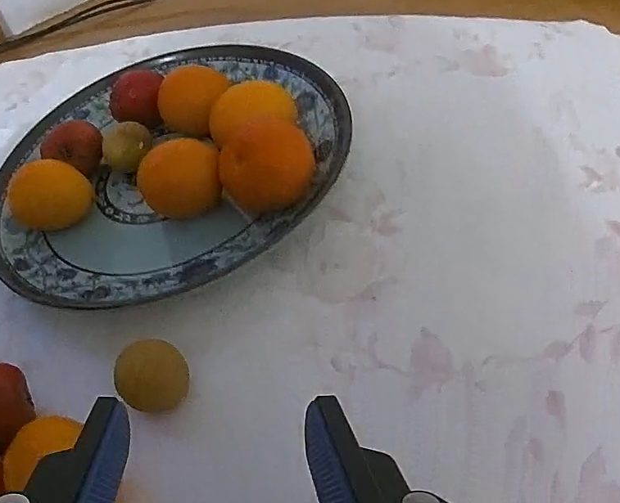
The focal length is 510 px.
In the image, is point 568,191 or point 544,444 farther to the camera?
point 568,191

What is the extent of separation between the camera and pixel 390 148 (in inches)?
8.66

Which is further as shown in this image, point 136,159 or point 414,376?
point 136,159

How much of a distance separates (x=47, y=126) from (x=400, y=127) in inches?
7.37

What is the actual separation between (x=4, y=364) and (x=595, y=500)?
0.638 ft

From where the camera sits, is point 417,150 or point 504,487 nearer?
point 504,487

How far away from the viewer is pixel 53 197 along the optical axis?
0.190 m

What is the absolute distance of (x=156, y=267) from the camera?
0.185m

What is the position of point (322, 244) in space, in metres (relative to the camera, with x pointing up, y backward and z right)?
(0.002, -0.190, 0.005)

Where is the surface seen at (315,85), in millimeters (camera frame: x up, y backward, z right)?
(78, -230, 5)

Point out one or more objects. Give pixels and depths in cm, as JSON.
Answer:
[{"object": "blue-patterned plate", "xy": [55, 271], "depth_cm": 18.8}]

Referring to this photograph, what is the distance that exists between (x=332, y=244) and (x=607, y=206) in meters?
0.116

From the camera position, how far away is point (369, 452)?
96 millimetres

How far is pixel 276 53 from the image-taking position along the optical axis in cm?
25.0

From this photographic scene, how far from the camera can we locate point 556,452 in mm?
130

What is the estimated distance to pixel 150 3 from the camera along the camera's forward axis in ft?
1.354

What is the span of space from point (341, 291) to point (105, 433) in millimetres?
100

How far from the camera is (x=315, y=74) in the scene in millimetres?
232
